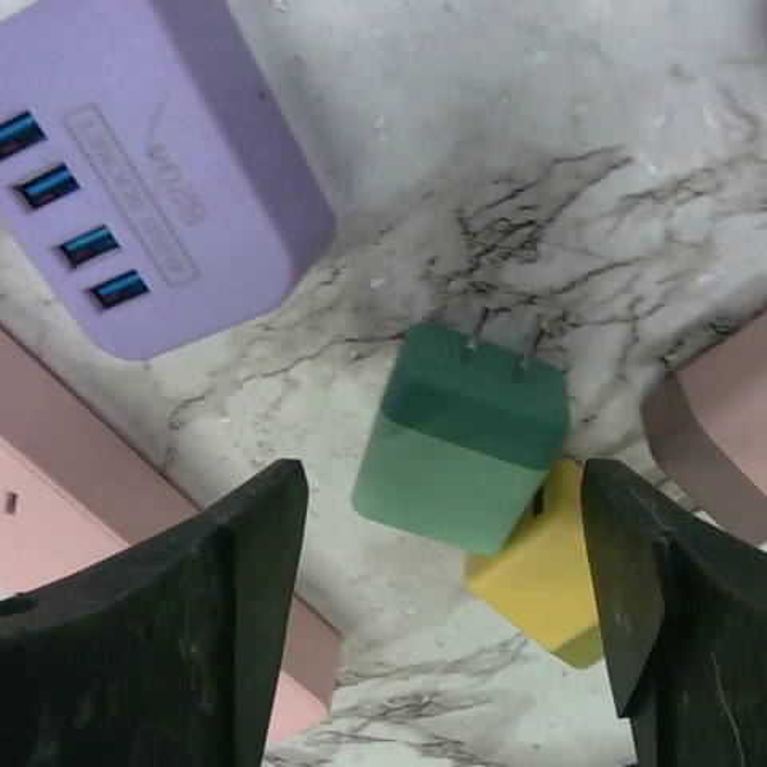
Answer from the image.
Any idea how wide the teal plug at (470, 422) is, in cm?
4.0 centimetres
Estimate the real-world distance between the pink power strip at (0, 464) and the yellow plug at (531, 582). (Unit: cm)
13.1 centimetres
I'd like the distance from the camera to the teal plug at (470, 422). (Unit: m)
0.152 metres
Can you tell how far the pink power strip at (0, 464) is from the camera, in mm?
162 millimetres
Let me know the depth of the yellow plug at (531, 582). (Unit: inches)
6.9 inches
